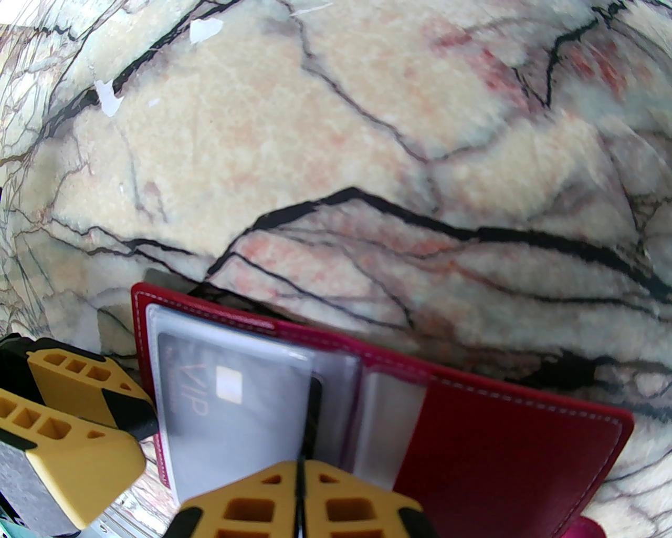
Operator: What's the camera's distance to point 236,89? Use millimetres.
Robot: 91
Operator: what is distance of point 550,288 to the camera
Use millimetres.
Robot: 65
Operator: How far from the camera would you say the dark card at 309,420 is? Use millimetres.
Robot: 92
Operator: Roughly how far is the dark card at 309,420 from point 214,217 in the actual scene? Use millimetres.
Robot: 64
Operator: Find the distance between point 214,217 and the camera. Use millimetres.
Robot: 101
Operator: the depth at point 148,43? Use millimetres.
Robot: 105
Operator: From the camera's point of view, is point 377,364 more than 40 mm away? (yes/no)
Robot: Yes.
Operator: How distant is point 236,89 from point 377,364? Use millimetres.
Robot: 85
